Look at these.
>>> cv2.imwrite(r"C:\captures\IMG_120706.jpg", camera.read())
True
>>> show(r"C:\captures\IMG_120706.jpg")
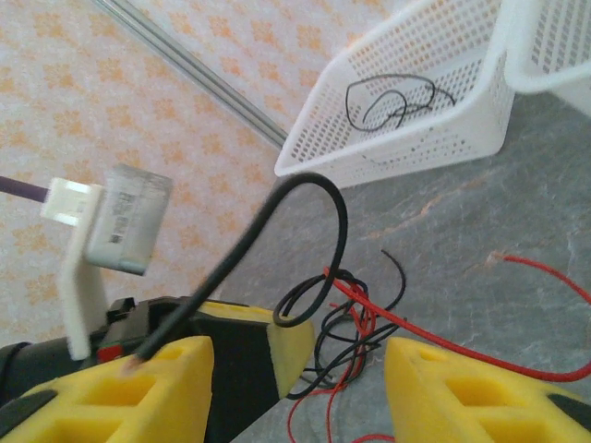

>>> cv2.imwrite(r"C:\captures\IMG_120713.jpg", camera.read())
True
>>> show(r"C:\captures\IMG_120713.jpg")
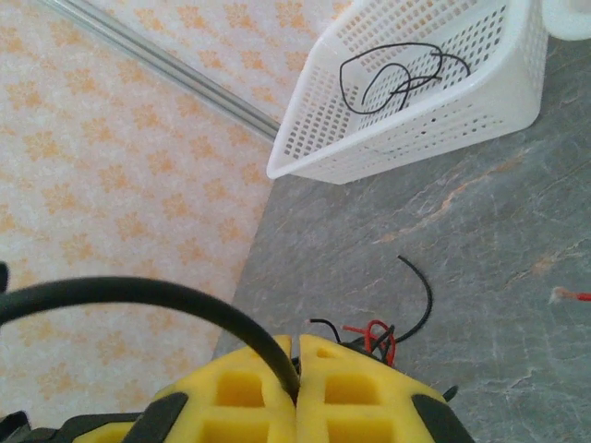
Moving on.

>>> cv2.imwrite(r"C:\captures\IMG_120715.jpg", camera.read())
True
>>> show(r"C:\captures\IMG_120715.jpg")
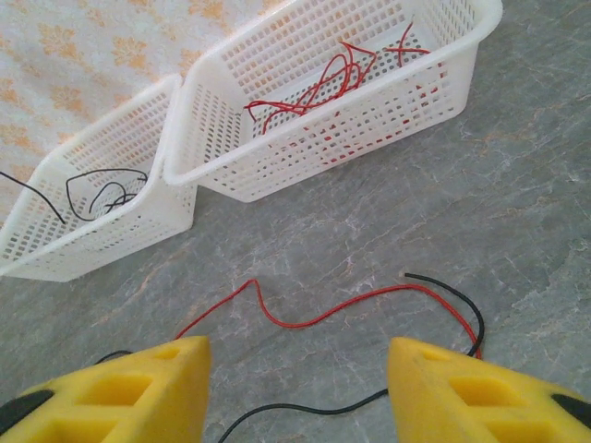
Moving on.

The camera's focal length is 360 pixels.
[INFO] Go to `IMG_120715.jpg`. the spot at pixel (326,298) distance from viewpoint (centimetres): 33.4
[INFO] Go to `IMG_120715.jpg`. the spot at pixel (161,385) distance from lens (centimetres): 6.6
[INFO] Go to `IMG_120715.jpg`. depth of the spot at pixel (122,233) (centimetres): 45.5
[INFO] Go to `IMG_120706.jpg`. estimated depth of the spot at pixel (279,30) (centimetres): 64.8
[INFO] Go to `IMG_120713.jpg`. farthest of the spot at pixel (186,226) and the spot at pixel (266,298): spot at pixel (186,226)
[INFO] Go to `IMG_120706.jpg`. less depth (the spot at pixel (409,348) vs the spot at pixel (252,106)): spot at pixel (409,348)
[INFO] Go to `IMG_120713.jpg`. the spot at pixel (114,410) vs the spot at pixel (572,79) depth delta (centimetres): 34.2
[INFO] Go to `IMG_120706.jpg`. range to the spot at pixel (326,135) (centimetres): 62.1
